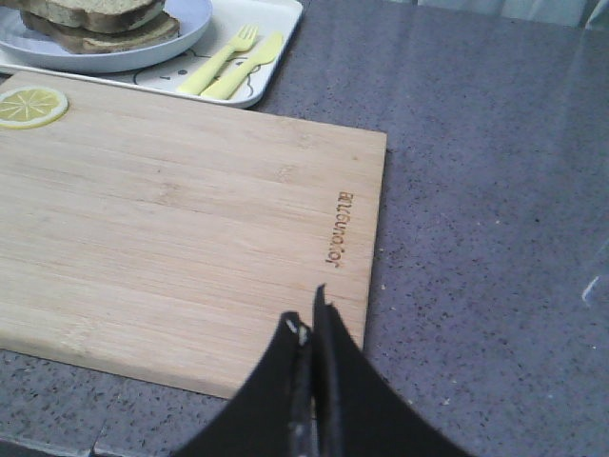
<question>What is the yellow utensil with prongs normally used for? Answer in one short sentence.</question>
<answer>It is used for picking up food to eat.</answer>
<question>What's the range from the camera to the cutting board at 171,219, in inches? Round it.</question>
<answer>12 inches.</answer>
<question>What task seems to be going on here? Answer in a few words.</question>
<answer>Preparing or serving food</answer>
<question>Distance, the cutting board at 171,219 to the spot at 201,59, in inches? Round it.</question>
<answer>10 inches.</answer>
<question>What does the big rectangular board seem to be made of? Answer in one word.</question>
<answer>Wood</answer>
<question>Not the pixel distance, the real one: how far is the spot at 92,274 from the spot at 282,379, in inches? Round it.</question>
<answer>9 inches.</answer>
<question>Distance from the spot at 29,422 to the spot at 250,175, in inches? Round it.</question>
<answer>8 inches.</answer>
